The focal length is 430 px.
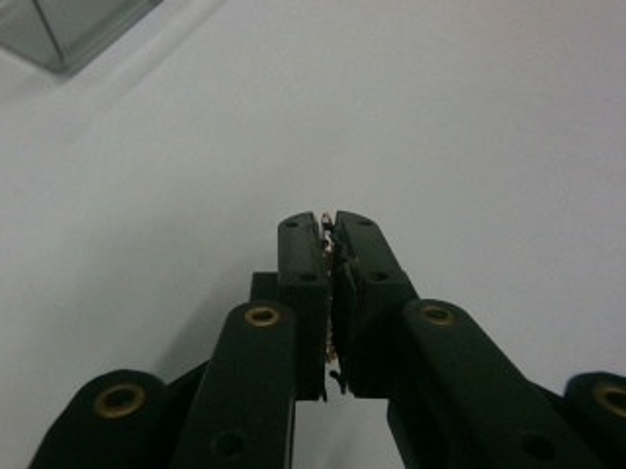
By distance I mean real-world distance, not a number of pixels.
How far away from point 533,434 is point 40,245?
0.149 meters

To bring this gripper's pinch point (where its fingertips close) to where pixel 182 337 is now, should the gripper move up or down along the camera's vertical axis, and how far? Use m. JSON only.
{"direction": "down", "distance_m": 0.025}

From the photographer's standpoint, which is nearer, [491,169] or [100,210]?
[100,210]

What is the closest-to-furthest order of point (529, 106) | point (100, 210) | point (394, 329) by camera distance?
point (394, 329) → point (100, 210) → point (529, 106)

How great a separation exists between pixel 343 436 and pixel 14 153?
0.504 feet

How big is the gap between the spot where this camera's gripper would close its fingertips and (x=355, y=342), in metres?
0.038

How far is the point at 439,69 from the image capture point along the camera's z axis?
0.672ft

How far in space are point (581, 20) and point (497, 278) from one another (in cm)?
17.2

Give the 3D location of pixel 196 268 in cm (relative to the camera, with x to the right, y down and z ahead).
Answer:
(-4.0, 1.2, 14.3)

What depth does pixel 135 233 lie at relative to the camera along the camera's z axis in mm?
145

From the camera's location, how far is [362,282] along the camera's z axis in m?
0.078

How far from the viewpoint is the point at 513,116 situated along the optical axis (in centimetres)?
19.9

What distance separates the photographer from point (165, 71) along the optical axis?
180mm

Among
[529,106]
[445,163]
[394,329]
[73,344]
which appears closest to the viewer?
[394,329]

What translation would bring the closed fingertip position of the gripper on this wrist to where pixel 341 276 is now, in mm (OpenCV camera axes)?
(4, 1, -27)

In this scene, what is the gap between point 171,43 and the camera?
7.38 inches

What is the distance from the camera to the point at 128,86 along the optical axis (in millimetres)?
173

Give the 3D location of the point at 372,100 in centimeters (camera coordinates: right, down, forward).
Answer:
(2.6, -5.9, 19.0)

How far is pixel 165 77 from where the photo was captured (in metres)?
0.178

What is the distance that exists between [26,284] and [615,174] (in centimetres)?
23.6

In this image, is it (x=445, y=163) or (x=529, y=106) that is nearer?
(x=445, y=163)

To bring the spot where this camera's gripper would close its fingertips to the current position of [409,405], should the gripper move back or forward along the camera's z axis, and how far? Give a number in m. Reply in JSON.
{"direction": "back", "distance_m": 0.042}

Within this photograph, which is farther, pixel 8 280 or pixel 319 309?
pixel 8 280

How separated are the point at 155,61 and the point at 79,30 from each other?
32 millimetres

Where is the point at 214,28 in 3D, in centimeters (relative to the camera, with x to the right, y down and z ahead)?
(-4.6, -9.7, 19.6)

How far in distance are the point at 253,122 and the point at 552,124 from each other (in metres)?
0.136

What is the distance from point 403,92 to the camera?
0.195 m
